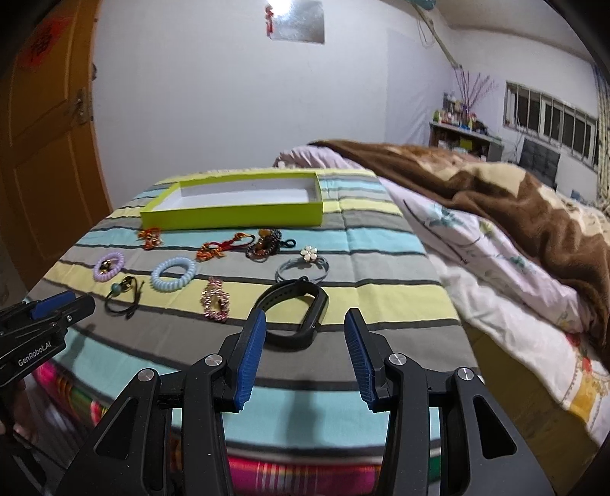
### Please tell me the depth of point x=421, y=339 as seen from the camera.
[A] 26.3cm
[B] 6.0cm
[C] 9.8cm
[D] 16.0cm
[D] 16.0cm

### camera to point x=356, y=426 distance pls
[A] 5.0cm
[B] 11.0cm
[C] 1.1cm
[D] 2.3cm
[B] 11.0cm

### Which one is deeper in the image, point x=458, y=89 or point x=335, y=347?
[A] point x=458, y=89
[B] point x=335, y=347
[A] point x=458, y=89

### From this vantage point, how far off is point x=331, y=243?
[A] 13.5cm
[B] 27.7cm
[C] 56.7cm
[D] 6.6cm
[B] 27.7cm

### Tell me whether point x=111, y=190 is closer to the camera than point x=336, y=268.
[A] No
[B] Yes
[A] No

### If you stretched a string from point x=421, y=339 straight to point x=335, y=347, how long would it be?
[A] 4.9cm
[B] 7.0cm
[B] 7.0cm

